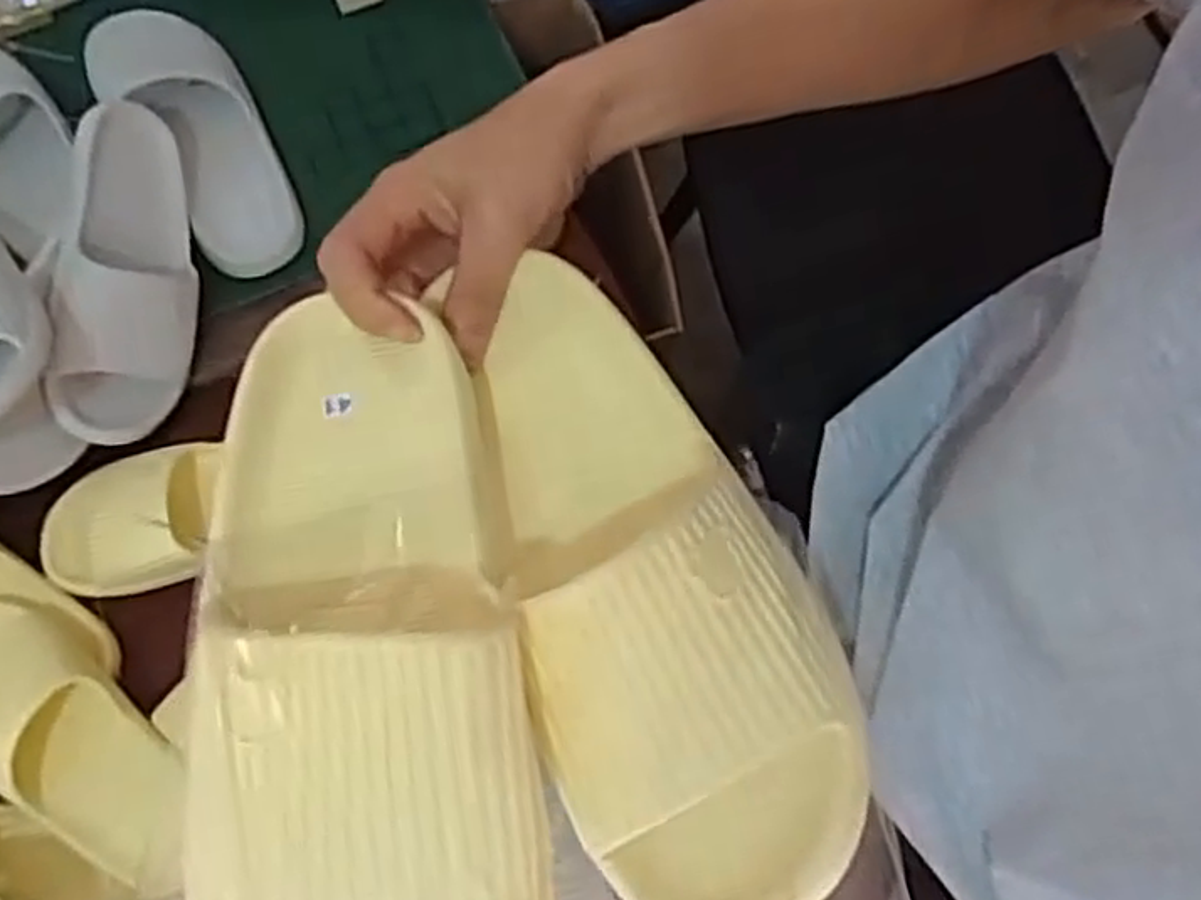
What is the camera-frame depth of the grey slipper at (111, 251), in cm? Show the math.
Opposite edges: (138, 104), (115, 445)
Real span across the view: about 26.0 cm
Apparent span = sqrt((138 - 115)^2 + (445 - 104)^2) = 342 px
Focal length: about 1100 px
Depth = focal length * real span / apparent span = 1100 * 26.0 / 342 = 83.6 cm
